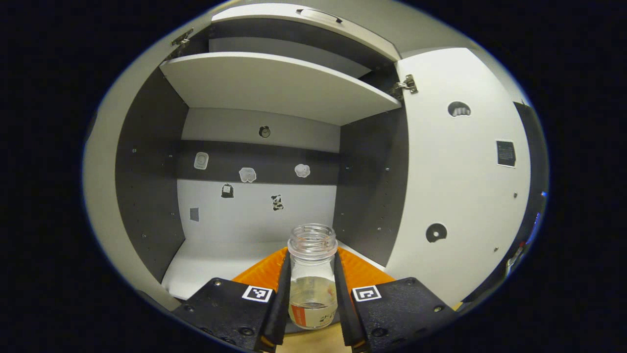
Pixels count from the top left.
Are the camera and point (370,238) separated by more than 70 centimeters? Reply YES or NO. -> NO
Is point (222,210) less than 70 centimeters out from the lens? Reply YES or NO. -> YES
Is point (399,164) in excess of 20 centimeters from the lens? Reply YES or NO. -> YES
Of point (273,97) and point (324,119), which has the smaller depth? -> Point (273,97)
